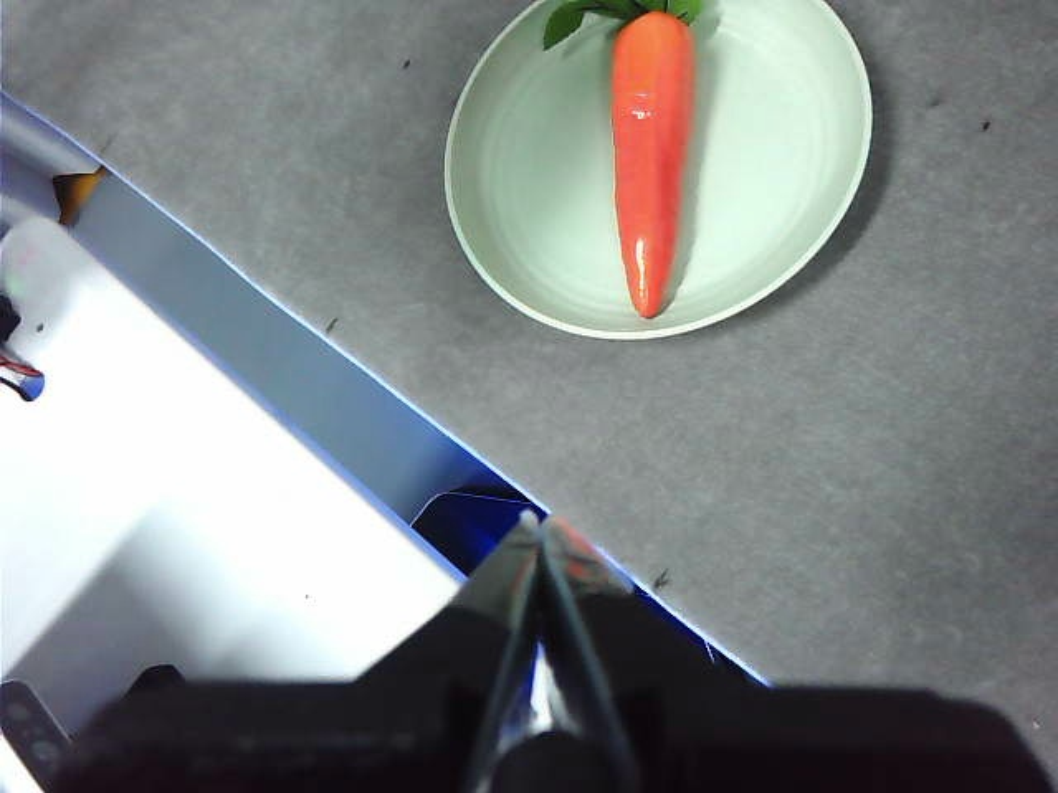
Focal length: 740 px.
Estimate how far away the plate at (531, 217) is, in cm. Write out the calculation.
Real span ≈ 19.5 cm
Opposite edges: (445, 170), (863, 170)
Span in pixels = 863 - 445 = 418 px
Distance = focal length · real span / span in pixels = 740 · 19.5 / 418 = 34.5 cm
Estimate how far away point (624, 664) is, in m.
0.08
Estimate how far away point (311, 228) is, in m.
0.42
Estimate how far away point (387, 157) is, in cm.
41.6
